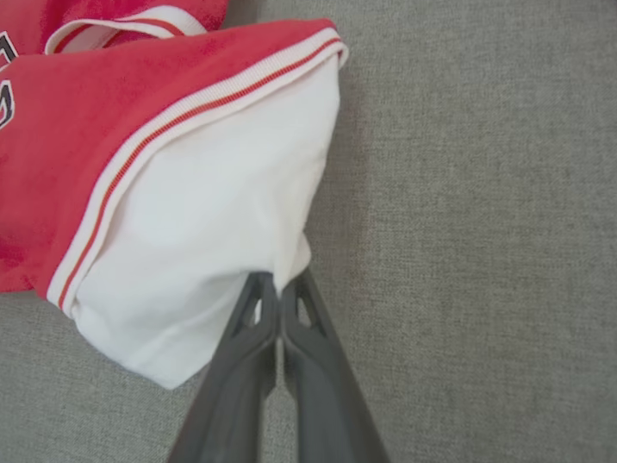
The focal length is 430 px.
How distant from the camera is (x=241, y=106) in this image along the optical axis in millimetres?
138

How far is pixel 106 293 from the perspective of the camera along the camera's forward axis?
134mm

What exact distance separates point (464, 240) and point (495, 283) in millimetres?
17

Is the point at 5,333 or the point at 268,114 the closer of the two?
the point at 268,114

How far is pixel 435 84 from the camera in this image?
16.6 cm

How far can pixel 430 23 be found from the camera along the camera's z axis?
0.178 m

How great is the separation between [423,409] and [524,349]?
35 mm

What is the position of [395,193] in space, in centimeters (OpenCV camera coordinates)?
(3.1, -1.4, 15.5)

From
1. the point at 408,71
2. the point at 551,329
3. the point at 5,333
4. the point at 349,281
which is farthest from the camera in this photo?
the point at 5,333

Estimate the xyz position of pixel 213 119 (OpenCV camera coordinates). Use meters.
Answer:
(-0.031, -0.037, 0.138)

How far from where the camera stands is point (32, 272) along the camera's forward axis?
18.3 centimetres

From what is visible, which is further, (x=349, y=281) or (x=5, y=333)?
(x=5, y=333)

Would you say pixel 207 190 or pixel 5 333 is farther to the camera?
pixel 5 333

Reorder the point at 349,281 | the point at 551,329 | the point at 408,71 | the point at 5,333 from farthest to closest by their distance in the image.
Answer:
1. the point at 5,333
2. the point at 408,71
3. the point at 349,281
4. the point at 551,329

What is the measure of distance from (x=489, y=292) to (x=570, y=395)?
35mm

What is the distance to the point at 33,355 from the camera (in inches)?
7.30

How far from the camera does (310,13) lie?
0.201 metres

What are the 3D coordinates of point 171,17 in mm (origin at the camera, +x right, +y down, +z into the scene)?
(-57, -90, 173)

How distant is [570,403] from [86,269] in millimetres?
154

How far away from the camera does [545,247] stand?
13.5 centimetres

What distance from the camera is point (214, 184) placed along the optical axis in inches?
5.12

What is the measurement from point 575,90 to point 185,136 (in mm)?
136

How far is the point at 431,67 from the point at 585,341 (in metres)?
0.112
